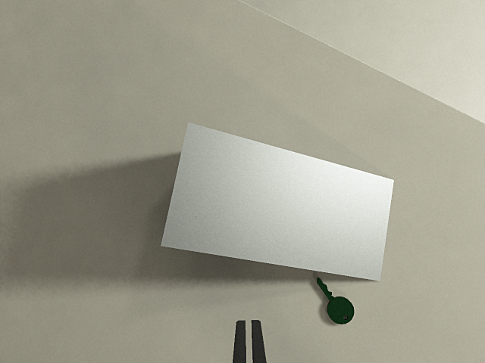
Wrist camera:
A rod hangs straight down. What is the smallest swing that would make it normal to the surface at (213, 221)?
~24°
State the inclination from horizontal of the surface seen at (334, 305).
~0°
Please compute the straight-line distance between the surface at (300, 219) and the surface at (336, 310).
~0.090 m
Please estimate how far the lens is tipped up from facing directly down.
~9°
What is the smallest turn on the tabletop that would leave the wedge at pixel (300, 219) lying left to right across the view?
~11°
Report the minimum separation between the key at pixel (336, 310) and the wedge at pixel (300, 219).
~0.007 m
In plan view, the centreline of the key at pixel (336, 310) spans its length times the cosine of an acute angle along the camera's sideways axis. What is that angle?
~37°
